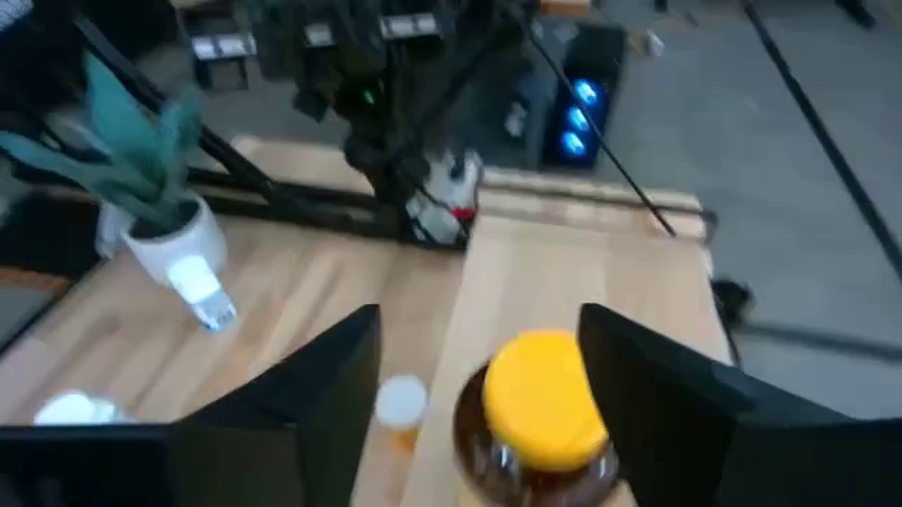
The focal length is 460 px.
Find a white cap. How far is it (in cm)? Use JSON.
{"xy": [402, 392], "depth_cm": 40.6}
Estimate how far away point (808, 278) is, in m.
1.46
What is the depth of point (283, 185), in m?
0.66
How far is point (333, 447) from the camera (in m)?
0.07
